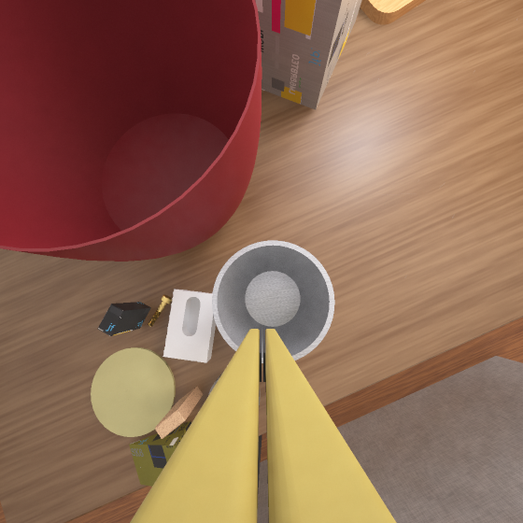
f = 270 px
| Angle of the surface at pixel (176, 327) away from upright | 90° |
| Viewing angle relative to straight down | 7° |
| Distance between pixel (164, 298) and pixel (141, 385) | 9.5 cm |
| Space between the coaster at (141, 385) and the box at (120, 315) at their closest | 2.0 cm |
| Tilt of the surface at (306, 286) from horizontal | 78° |
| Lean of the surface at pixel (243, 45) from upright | 4° |
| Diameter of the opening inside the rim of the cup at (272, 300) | 8.4 cm |
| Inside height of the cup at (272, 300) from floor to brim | 9.1 cm |
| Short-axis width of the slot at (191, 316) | 1.5 cm |
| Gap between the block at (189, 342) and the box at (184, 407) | 3.0 cm |
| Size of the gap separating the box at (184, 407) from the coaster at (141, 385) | 0.5 cm |
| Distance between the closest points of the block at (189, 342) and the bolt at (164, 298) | 0.5 cm |
